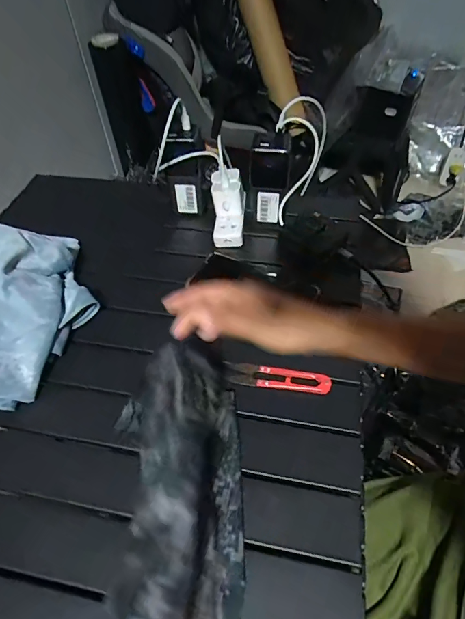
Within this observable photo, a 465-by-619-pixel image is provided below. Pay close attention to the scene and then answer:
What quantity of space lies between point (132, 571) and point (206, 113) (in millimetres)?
1108

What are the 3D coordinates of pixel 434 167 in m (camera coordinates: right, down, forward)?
(0.718, -0.504, 1.378)

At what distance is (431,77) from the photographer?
1182 millimetres

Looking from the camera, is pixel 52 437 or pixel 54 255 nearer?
pixel 52 437

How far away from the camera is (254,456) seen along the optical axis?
38.4cm

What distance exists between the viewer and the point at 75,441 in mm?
399

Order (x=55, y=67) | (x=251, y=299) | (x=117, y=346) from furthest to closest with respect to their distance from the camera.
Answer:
(x=55, y=67)
(x=117, y=346)
(x=251, y=299)

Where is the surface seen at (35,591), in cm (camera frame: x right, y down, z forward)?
(-16.4, 23.5, 32.3)

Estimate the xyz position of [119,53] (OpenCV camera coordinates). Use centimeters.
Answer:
(-29.6, -67.0, 101.4)

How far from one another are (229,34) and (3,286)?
3.144ft

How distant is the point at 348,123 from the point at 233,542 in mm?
1190

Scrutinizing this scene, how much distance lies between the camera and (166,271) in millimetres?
555

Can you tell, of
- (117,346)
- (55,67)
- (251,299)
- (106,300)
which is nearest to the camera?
(251,299)

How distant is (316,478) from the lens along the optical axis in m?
0.372

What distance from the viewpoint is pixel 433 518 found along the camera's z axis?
1.290 ft

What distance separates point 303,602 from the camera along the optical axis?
31.4 centimetres

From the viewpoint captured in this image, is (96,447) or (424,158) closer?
(96,447)

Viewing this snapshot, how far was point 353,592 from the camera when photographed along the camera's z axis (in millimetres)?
316

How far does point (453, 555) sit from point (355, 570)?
0.327 ft

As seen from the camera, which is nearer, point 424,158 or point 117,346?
point 117,346

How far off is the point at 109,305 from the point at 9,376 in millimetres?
149

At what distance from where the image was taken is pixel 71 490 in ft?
1.220

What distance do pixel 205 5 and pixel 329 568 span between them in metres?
1.213
